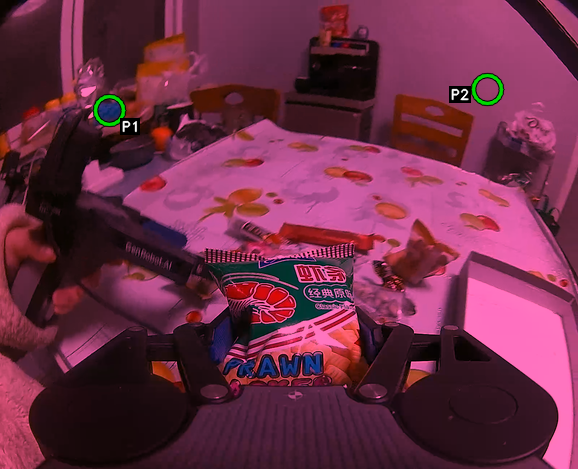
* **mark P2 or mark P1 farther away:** Mark P2.
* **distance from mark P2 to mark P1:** 168.8 centimetres.
